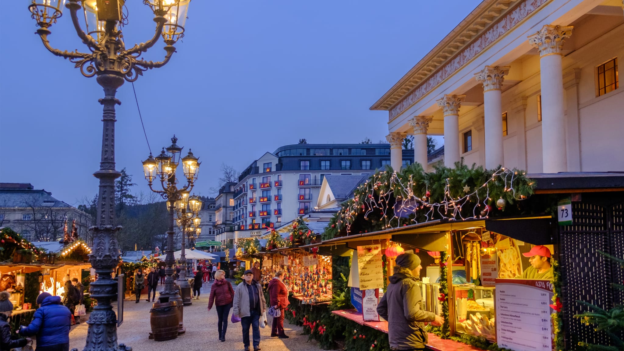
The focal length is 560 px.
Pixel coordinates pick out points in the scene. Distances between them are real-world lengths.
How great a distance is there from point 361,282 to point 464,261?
6.46 feet

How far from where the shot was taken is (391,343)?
6.69m

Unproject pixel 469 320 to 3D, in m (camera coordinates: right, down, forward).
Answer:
(2.22, 2.03, 7.86)

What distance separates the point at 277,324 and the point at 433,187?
29.1 ft

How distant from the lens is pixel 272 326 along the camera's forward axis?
50.1 ft

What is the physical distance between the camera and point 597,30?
1977 centimetres

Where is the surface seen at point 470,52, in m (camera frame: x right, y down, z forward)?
(6.81, -5.29, 24.05)

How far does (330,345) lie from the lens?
12.7 metres

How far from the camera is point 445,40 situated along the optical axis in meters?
24.8

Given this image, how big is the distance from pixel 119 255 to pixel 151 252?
200 feet

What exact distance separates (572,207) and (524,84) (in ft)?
66.3

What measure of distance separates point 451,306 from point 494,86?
16131mm

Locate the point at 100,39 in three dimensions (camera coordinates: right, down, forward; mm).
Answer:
(-2830, -1818, 7488)

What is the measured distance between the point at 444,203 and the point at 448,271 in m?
1.51

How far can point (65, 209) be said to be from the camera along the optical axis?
58812 mm

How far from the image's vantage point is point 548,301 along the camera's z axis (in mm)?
6297

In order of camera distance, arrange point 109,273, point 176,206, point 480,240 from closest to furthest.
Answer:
point 109,273, point 480,240, point 176,206

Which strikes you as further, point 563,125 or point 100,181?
point 563,125

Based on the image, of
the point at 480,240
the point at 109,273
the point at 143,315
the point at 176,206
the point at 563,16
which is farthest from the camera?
the point at 176,206

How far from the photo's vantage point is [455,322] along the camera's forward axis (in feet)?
26.5

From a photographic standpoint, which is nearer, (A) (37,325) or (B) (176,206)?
(A) (37,325)

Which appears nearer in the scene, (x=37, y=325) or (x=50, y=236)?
(x=37, y=325)

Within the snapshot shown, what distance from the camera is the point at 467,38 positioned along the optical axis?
23.8 metres
